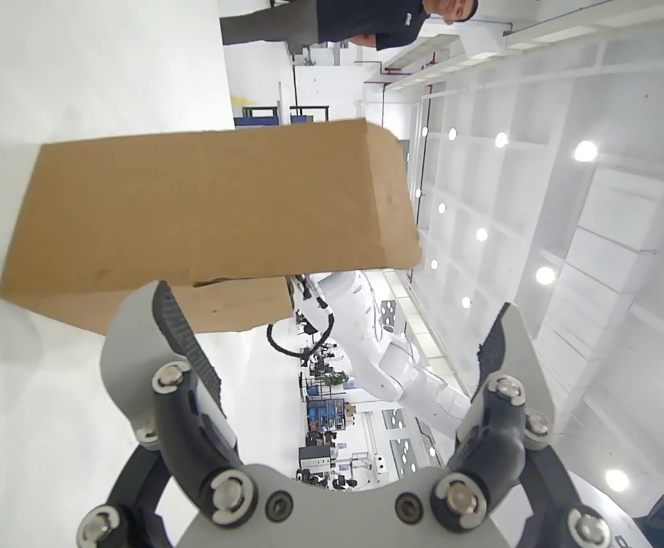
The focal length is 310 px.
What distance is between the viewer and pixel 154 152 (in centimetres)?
15.1

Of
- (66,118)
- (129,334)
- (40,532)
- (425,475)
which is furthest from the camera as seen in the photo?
(66,118)

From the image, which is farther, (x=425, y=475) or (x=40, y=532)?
(x=40, y=532)

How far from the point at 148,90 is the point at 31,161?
0.499 ft

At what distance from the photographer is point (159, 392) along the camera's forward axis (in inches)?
2.82

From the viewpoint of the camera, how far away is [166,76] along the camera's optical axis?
0.293 meters

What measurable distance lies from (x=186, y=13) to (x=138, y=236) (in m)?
0.353

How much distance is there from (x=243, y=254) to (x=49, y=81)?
0.145m

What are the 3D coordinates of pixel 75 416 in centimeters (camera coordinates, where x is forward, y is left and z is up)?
(15.4, 13.7, -7.5)

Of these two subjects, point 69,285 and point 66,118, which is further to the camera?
point 66,118

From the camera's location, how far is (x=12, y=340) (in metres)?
0.125

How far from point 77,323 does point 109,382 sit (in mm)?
113

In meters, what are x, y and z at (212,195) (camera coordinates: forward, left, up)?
(0.140, 0.053, 0.035)

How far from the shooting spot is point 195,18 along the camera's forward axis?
0.369m

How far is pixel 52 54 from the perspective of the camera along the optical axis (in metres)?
0.156

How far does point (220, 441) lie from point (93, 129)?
0.214 m

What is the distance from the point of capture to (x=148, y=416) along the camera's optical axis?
0.242 feet

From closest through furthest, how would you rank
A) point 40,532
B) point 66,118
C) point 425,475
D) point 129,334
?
point 425,475
point 129,334
point 40,532
point 66,118

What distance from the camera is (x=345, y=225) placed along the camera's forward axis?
137 millimetres

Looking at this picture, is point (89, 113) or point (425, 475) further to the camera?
point (89, 113)

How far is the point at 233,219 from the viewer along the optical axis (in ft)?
0.446

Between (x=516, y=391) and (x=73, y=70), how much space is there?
26.3 cm

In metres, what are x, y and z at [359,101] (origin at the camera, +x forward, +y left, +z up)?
(6.374, -0.556, 3.517)
